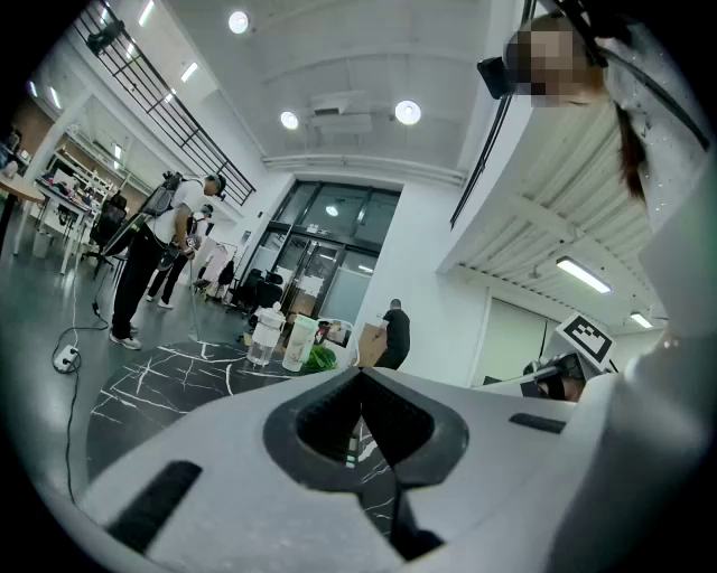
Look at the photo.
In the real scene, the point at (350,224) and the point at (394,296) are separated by two hundred forty centimetres, point to point.
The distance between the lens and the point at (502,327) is two hundred ninety-nine centimetres.
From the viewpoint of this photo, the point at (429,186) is four hundred four centimetres away.
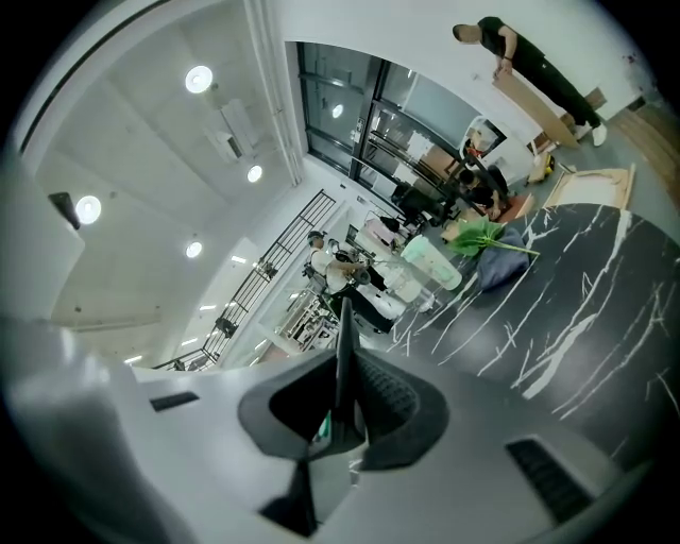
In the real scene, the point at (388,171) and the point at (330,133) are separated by two hundred ten centimetres, point to point.
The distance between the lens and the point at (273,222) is five hundred seventy-eight centimetres.
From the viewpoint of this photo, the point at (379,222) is four hundred ninety-nine centimetres away.
